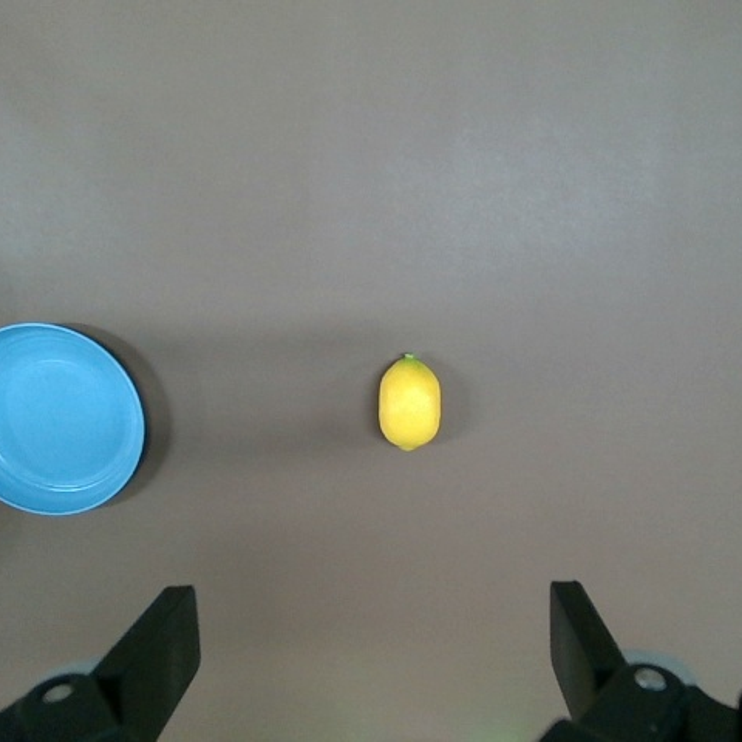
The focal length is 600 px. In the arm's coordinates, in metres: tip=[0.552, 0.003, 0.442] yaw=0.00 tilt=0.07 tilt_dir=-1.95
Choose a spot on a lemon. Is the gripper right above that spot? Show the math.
Lemon: pixel (408, 385)
Going straight down, the gripper lands at: (410, 355)
Gap right in the image ≈ -0.001 m
Gap up in the image ≈ -0.024 m
Image right, in the arm's axes = (cos(yaw), sin(yaw)) = (cos(0.00), sin(0.00)) = (1.000, 0.000)
Image up, in the arm's axes = (-sin(yaw), cos(yaw)) = (0.000, 1.000)
Move = gap right × image right + gap up × image up = -0.001 × (1.000, 0.000) + (-0.024) × (0.000, 1.000) = (-0.001, -0.024) m
New position = tip + move = (0.552, 0.003) + (-0.001, -0.024) = (0.551, -0.021) m
Distance to move = √((-0.001)² + (-0.024)²) = 0.024 m
Lined up (within 0.02 m)? 0.024 ≥ 0.02, so no
